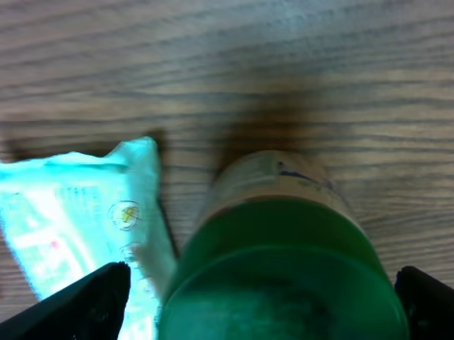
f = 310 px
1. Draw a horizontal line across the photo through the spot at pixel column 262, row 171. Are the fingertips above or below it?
below
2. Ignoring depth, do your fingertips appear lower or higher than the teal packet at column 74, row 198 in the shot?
lower
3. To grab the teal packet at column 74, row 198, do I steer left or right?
left
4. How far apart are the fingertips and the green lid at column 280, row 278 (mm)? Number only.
29
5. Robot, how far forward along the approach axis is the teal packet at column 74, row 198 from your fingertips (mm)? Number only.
38
